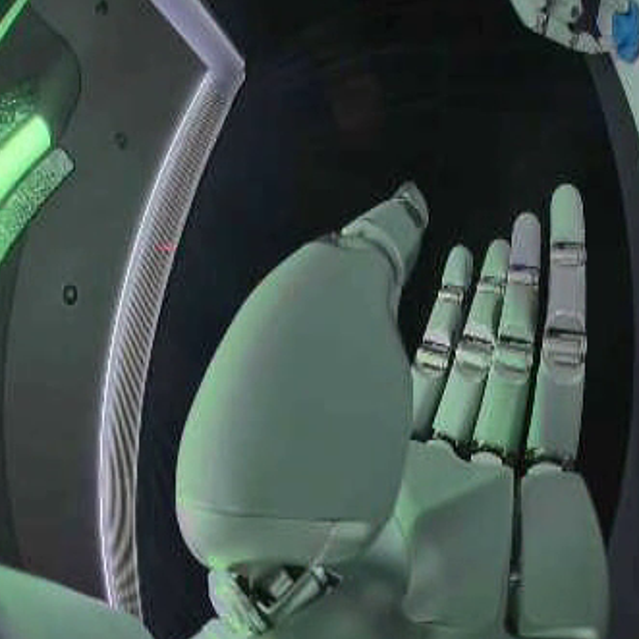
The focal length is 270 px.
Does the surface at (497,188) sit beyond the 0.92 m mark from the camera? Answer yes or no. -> No
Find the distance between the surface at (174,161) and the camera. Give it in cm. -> Close to 124.3 cm.
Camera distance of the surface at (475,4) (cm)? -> About 58.6 cm.
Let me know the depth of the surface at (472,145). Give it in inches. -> It's roughly 22.5 in from the lens.
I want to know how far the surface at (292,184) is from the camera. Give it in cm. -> It's about 90.7 cm away.
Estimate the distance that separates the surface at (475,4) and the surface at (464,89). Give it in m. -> About 0.441 m, straight-line.
